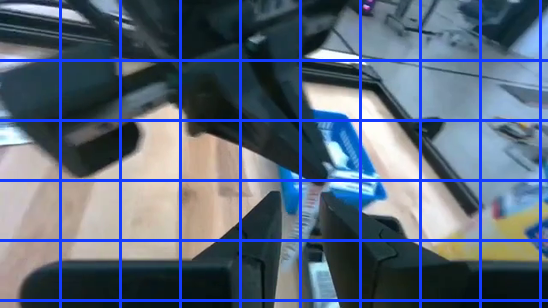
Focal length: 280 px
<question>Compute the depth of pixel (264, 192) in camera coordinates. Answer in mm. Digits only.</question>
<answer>338</answer>
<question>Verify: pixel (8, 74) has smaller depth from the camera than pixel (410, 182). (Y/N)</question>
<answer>Y</answer>
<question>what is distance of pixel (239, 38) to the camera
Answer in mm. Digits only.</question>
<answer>129</answer>
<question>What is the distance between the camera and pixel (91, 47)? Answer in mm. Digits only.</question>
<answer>118</answer>
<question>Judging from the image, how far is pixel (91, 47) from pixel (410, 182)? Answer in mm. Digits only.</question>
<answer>429</answer>
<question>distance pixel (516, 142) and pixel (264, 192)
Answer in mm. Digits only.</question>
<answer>3295</answer>
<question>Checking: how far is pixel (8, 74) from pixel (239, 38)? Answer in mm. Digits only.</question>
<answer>91</answer>
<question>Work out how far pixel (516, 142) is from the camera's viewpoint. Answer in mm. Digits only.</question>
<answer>2655</answer>
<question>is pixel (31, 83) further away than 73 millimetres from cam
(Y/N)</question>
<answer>Y</answer>
